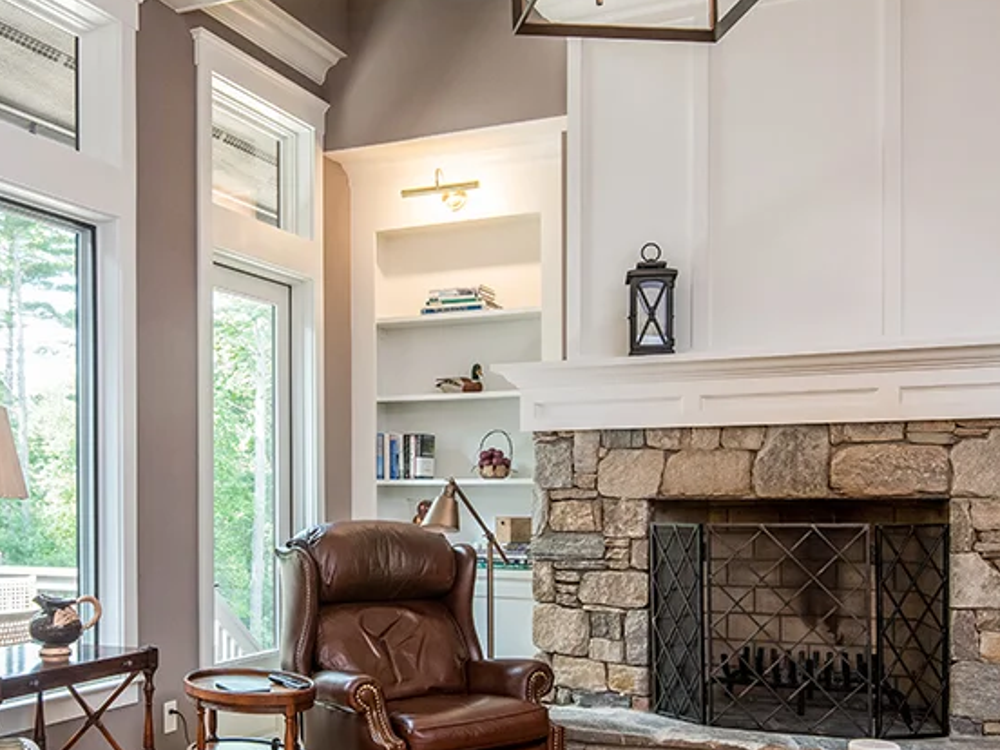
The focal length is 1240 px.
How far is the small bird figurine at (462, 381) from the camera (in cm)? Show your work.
Endpoints: (434, 383), (482, 380)
Actual span ~ 23.3 cm
Span in pixels = sqrt((482 - 434)**2 + (383 - 380)**2) = 48 px
Depth = focal length * actual span / span in pixels = 1240 * 23.3 / 48 = 601.9 cm
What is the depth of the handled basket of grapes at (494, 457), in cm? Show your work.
Endpoints: (496, 429), (496, 479)
Actual span ~ 23.5 cm
Span in pixels = 479 - 429 = 50 px
Depth = focal length * actual span / span in pixels = 1240 * 23.5 / 50 = 582.8 cm
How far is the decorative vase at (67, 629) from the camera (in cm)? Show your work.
Endpoints: (30, 621), (99, 620)
Actual span ~ 20.0 cm
Span in pixels = sqrt((99 - 30)**2 + (621 - 620)**2) = 69 px
Depth = focal length * actual span / span in pixels = 1240 * 20.0 / 69 = 359.4 cm
